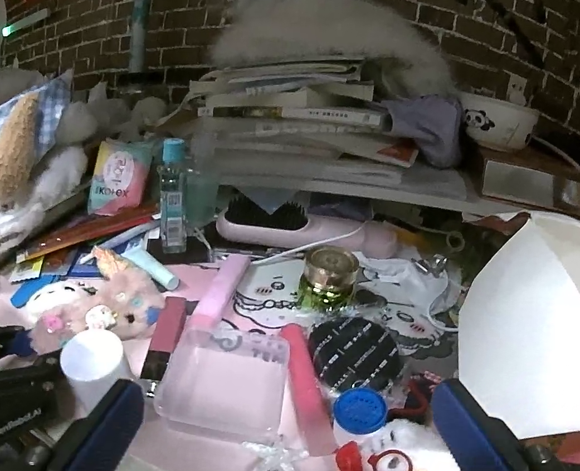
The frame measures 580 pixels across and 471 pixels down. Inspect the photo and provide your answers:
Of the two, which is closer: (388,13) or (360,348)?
(360,348)

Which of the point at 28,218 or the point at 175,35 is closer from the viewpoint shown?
the point at 28,218

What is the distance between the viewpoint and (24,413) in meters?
0.112

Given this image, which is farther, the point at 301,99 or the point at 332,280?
the point at 301,99

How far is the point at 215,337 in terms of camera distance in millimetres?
243

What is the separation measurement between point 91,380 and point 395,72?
1.694ft

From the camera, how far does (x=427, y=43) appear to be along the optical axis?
1.439ft

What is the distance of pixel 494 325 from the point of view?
0.150 m

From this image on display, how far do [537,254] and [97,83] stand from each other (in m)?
1.008

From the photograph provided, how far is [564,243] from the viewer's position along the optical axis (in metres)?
0.158

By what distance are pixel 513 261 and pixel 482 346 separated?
5.6 cm

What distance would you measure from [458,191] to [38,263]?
1.481ft

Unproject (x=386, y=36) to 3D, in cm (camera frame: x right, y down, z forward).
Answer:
(13.9, -29.9, 43.0)

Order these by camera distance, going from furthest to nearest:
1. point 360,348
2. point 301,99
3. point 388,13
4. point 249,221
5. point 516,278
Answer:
point 388,13 > point 301,99 > point 249,221 > point 360,348 > point 516,278

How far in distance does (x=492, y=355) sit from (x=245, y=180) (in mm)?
306

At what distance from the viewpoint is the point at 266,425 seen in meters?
0.186

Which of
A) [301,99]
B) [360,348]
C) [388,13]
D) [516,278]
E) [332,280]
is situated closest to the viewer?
[516,278]

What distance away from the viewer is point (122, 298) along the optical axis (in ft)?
0.815

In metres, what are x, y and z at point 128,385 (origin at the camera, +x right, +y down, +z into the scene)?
(-0.050, 0.044, 0.089)

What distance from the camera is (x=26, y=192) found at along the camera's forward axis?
26.7cm

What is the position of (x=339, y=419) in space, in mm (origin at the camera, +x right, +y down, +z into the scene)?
(26, 96, 160)

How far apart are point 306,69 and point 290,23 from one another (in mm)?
135

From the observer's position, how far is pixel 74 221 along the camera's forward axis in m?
0.354
